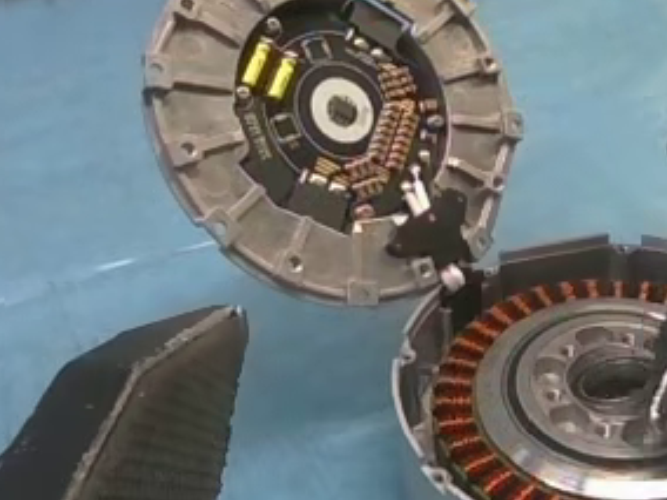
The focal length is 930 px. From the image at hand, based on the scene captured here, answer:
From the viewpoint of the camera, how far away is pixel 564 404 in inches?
7.19

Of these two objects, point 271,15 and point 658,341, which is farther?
point 271,15

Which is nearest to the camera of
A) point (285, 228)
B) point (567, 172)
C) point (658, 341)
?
point (658, 341)

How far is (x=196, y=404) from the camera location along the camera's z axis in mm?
93

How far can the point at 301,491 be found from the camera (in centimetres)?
20.9

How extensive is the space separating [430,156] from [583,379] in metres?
0.064

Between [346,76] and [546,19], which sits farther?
[546,19]

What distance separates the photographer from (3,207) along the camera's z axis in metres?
0.319

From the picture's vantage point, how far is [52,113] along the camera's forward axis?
0.373 meters

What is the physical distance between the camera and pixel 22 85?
39.7cm

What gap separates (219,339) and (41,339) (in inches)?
6.90

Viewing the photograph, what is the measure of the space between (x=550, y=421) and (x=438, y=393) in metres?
0.025

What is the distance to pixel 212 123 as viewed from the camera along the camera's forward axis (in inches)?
7.95

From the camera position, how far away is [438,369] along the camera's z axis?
20.0cm

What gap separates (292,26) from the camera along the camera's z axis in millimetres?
213

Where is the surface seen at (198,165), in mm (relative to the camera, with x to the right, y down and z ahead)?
(-27, -18, 200)

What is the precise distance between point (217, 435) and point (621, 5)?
1.234 feet

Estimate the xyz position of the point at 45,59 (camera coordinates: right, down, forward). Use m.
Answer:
(-0.122, -0.082, 0.416)

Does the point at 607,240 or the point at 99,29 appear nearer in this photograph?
the point at 607,240

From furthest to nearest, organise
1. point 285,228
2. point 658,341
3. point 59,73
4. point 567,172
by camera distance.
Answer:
1. point 59,73
2. point 567,172
3. point 285,228
4. point 658,341

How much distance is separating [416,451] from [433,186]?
6.7 cm

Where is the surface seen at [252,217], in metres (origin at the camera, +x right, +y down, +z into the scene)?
(-0.016, -0.007, 0.201)

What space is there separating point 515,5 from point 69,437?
0.390 m
